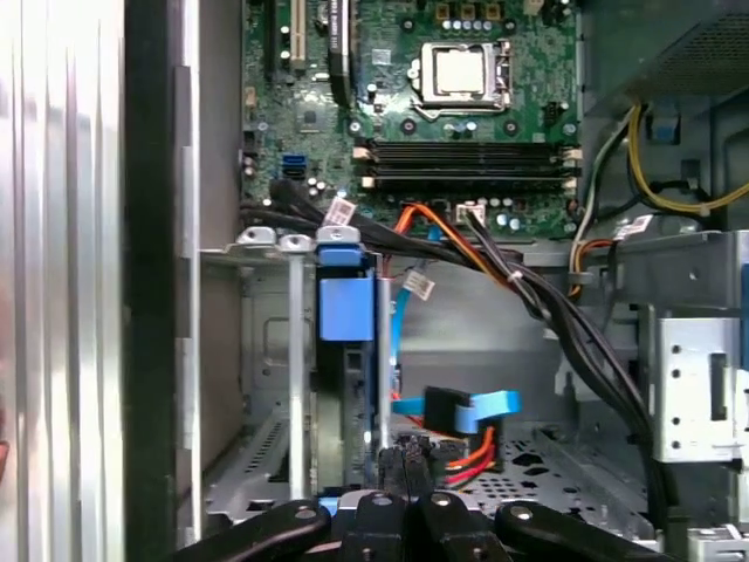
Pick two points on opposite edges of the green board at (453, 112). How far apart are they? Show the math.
True span ≈ 24.3 cm
Endpoints: (244, 112), (576, 112)
Span in pixels = 576 - 244 = 332 px
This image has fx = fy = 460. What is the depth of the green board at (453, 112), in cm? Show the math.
Depth = focal length · true span / span in pixels = 460 · 24.3 / 332 = 33.7 cm
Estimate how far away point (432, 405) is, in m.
0.149
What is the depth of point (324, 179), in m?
0.333
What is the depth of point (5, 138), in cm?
34.6
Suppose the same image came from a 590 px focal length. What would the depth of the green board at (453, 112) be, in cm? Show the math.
Depth = focal length · true span / span in pixels = 590 · 24.3 / 332 = 43.2 cm
